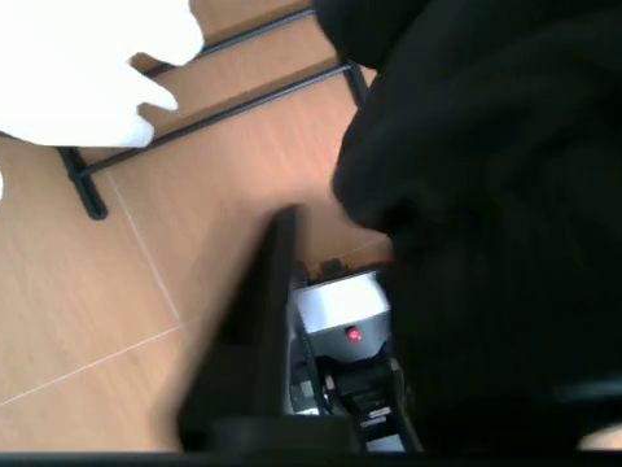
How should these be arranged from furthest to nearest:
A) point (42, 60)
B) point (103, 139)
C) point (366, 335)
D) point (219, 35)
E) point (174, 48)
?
point (219, 35)
point (366, 335)
point (174, 48)
point (103, 139)
point (42, 60)

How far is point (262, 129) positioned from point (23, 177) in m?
0.625

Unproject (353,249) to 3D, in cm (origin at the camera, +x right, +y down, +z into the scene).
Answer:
(11.6, 4.3, 114.9)

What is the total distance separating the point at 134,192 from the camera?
111.7 cm

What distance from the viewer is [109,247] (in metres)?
1.130

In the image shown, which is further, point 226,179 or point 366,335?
point 226,179

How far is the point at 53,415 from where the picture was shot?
115.7 centimetres

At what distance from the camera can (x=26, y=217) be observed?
3.660 ft

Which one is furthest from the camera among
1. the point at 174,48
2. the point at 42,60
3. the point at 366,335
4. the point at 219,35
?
the point at 219,35

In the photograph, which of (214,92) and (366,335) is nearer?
(366,335)

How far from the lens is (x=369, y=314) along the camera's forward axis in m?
0.904

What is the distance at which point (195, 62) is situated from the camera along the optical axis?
108.5 cm

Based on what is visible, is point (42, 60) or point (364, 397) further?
point (364, 397)

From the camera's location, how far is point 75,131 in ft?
1.787

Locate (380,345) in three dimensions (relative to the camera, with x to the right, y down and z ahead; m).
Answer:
(0.154, 0.246, 0.933)

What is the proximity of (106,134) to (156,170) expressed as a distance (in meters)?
0.496

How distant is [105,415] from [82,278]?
380mm

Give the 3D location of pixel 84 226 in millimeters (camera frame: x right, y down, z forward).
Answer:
(-588, -19, 1123)

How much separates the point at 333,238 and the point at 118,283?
22.98 inches

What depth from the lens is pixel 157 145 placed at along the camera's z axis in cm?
109.7

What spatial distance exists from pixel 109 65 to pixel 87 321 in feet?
2.700

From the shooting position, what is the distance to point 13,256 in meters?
1.122

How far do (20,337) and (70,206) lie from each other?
1.233 ft
